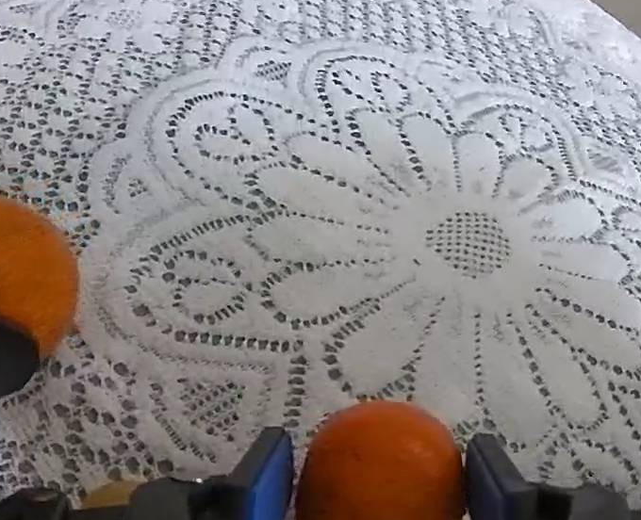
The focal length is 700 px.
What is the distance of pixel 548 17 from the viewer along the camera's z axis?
40.7cm

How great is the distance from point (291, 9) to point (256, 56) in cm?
5.7

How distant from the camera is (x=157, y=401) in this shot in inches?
7.15

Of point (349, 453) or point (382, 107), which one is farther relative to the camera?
point (382, 107)

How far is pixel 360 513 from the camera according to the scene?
125 mm

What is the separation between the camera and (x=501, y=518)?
0.322ft

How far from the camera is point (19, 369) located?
0.148m

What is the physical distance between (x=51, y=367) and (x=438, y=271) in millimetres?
128

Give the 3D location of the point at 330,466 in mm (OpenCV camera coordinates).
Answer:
(2, 39, 131)

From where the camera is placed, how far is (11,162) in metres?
0.224

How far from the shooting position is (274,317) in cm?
20.8

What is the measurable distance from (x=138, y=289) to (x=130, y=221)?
2.7 cm

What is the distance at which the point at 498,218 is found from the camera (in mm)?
262

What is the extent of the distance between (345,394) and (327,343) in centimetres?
1.7

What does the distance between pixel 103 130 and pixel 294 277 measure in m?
0.090

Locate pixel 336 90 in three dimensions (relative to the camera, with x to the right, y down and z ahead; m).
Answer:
(0.006, -0.070, 0.289)

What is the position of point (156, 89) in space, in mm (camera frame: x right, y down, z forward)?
(-64, -66, 262)

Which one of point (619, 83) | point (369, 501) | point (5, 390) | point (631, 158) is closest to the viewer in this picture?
point (369, 501)

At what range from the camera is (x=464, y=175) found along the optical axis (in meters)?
0.275

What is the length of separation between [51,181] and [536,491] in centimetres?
18.4

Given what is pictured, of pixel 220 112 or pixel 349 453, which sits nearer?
pixel 349 453

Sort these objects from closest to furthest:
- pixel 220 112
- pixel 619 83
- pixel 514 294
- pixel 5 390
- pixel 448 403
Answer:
1. pixel 5 390
2. pixel 448 403
3. pixel 514 294
4. pixel 220 112
5. pixel 619 83

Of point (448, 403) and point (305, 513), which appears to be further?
point (448, 403)
